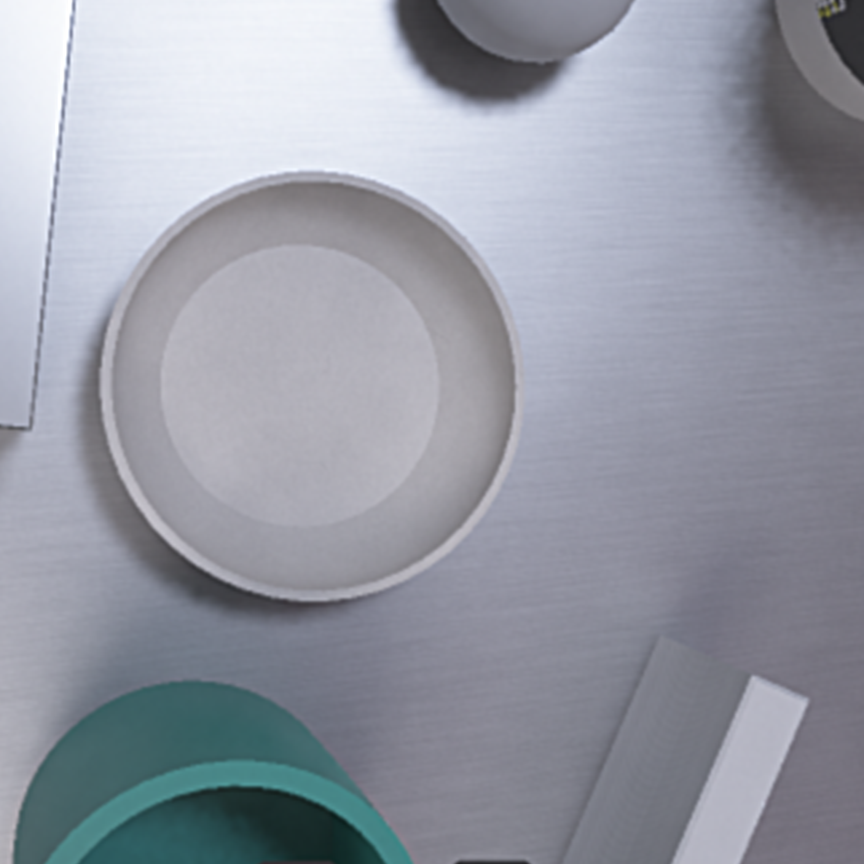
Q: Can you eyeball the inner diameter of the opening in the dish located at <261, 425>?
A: 7.1 cm
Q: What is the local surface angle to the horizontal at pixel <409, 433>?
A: 0°
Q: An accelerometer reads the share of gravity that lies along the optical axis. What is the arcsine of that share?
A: 75°
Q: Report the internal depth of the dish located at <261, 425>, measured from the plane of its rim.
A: 1.8 cm
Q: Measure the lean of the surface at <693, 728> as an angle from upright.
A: 0°
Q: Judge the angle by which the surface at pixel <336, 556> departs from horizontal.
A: 54°
